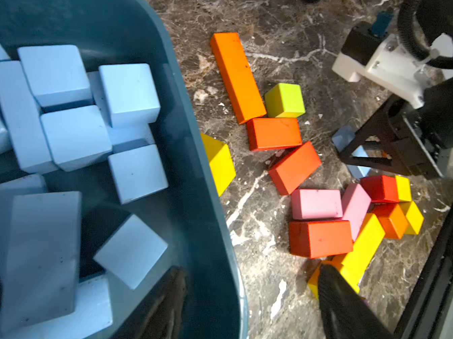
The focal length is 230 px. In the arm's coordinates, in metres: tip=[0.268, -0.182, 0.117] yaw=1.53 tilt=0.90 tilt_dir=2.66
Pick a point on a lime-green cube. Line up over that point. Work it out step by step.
Lime-green cube: at (283, 99)
Where the gripper would land: (198, 256)
Offset right in the picture ~ 0.080 m
Offset up in the picture ~ 0.133 m
Picture right, in the arm's axes = (cos(yaw), sin(yaw)) = (cos(1.53), sin(1.53)) = (0.041, 0.999)
Picture up, in the arm's axes = (-sin(yaw), cos(yaw)) = (-0.999, 0.041)
Move = offset right * picture right + offset up * picture up = 0.080 * (0.041, 0.999) + 0.133 * (-0.999, 0.041) = (-0.130, 0.085) m
Goal = tip + move = (0.268, -0.182) + (-0.130, 0.085) = (0.138, -0.097) m
Distance to move = sqrt((-0.130)**2 + 0.085**2) = 0.155 m
Lined up to begin with (within 0.02 m)? 0.155 >= 0.02, so no
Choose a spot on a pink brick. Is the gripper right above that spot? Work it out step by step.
Pink brick: at (312, 203)
Where the gripper would land: (198, 256)
Offset right in the picture ~ 0.126 m
Offset up in the picture ~ 0.039 m
Picture right, in the arm's axes = (cos(yaw), sin(yaw)) = (cos(1.53), sin(1.53)) = (0.041, 0.999)
Picture up, in the arm's axes = (-sin(yaw), cos(yaw)) = (-0.999, 0.041)
Move = offset right * picture right + offset up * picture up = 0.126 * (0.041, 0.999) + 0.039 * (-0.999, 0.041) = (-0.034, 0.127) m
Goal = tip + move = (0.268, -0.182) + (-0.034, 0.127) = (0.234, -0.055) m
Distance to move = sqrt((-0.034)**2 + 0.127**2) = 0.131 m
Lined up (within 0.02 m)? 0.131 >= 0.02, so no
